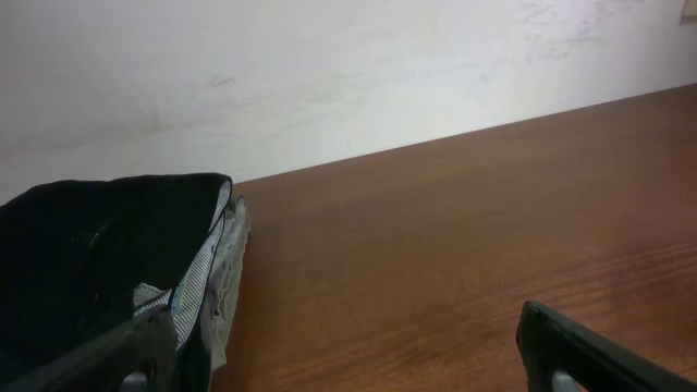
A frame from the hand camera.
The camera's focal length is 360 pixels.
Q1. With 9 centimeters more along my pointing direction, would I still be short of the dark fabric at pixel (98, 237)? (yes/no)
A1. Yes

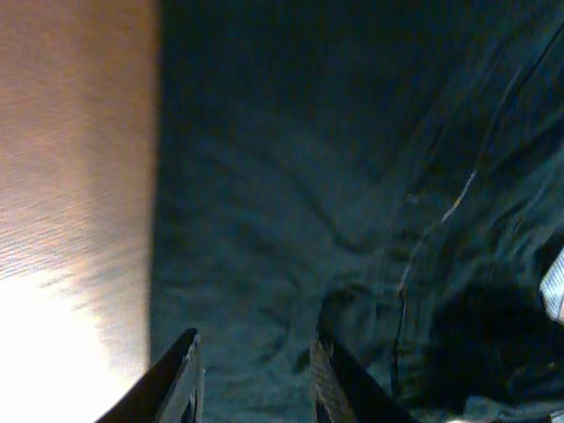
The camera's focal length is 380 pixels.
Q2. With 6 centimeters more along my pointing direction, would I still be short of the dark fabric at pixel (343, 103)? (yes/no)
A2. Yes

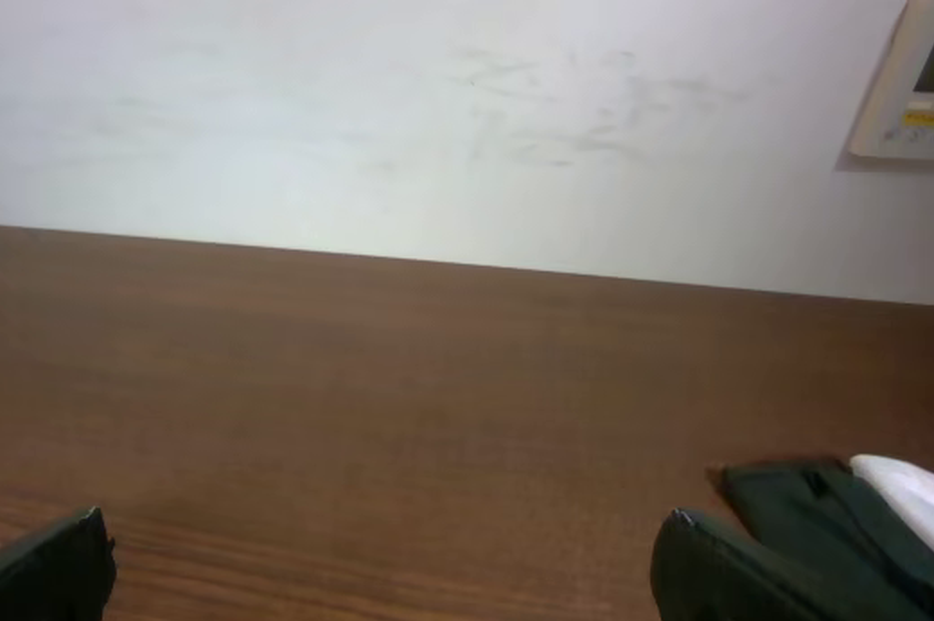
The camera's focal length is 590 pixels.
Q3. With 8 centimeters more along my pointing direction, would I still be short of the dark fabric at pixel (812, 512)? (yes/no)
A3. Yes

